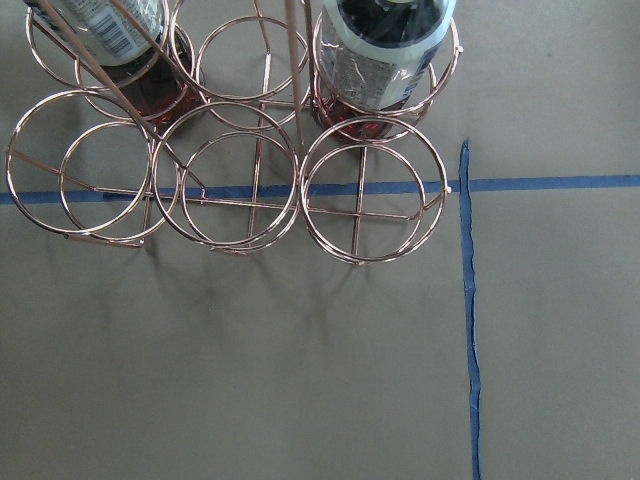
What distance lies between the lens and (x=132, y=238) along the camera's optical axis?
0.332m

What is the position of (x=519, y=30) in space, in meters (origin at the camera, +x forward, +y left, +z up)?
(0.396, -0.170, 0.181)

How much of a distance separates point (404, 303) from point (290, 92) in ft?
0.656

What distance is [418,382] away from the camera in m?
0.375

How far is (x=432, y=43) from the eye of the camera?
21.6 cm

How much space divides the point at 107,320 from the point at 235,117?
0.198m

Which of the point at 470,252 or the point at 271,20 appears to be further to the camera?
the point at 470,252

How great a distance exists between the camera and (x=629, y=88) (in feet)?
1.284

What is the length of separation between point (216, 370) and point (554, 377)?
0.273 m

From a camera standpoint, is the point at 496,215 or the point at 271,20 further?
the point at 496,215

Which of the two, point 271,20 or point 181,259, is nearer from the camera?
point 271,20

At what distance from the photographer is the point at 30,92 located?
0.394 m

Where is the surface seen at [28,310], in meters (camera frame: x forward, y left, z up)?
(0.380, 0.239, -0.056)

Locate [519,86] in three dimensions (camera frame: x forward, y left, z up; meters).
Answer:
(0.392, -0.168, 0.132)

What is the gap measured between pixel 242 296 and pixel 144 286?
0.265ft

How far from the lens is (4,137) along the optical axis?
39.2cm

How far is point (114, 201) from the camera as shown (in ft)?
1.269

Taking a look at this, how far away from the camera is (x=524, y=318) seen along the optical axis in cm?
37.8

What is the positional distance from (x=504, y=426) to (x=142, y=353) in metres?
0.297

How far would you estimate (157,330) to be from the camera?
37.9 centimetres

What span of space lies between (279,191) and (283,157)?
0.029m
